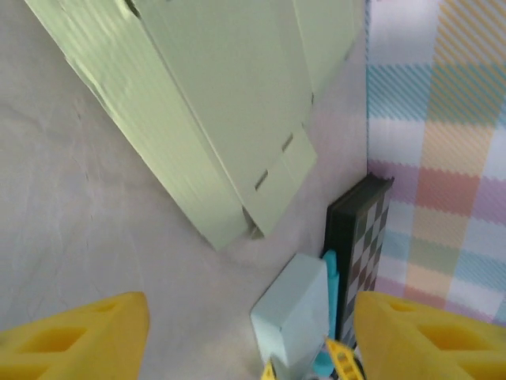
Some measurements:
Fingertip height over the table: 12.3 cm.
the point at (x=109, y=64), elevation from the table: 2.2 cm.
